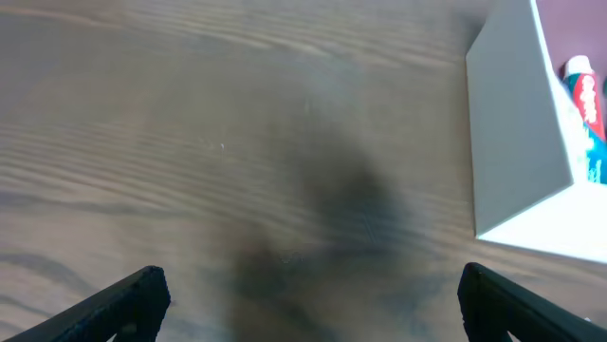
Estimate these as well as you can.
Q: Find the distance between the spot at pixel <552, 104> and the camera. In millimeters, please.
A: approx. 162 millimetres
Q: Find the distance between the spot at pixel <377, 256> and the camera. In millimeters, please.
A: approx. 213 millimetres
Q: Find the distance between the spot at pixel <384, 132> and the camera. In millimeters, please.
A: approx. 261 millimetres
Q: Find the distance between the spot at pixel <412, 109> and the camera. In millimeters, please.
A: approx. 272 millimetres
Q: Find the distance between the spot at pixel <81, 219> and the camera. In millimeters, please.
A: approx. 221 millimetres
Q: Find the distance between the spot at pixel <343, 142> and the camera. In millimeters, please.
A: approx. 255 millimetres
